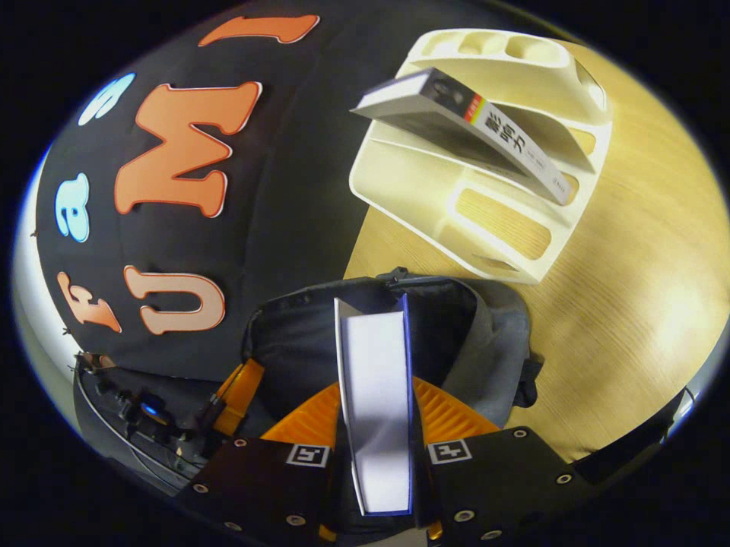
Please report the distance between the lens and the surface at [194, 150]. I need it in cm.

34.4 centimeters

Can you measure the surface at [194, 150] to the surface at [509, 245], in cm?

60.5 centimeters

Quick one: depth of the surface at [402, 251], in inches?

20.4 inches

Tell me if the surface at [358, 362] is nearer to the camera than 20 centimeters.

yes

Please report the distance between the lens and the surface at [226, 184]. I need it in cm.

44.0 centimeters

